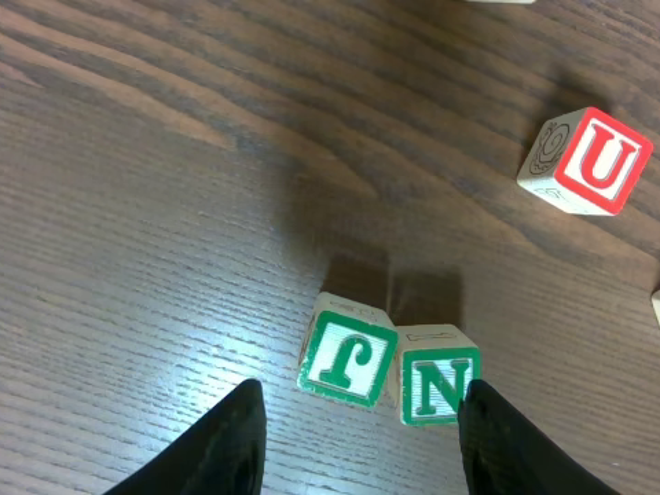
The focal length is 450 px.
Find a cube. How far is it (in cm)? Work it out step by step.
Pixel: (348, 349)
Edge pixels: (333, 397), (362, 304)
Apparent size = sqrt((362 - 333)^2 + (397 - 304)^2) = 97 px
True size: about 3.5 cm
Depth = focal length * true size / apparent size = 450 * 3.5 / 97 = 16.2 cm
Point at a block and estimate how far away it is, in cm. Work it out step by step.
Pixel: (583, 165)
Edge pixels: (538, 137), (632, 188)
Apparent size = sqrt((632 - 538)^2 + (188 - 137)^2) = 107 px
True size: about 4.0 cm
Depth = focal length * true size / apparent size = 450 * 4.0 / 107 = 16.8 cm
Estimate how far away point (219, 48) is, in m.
0.17
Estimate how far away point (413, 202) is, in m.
0.18
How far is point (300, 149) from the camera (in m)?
0.18
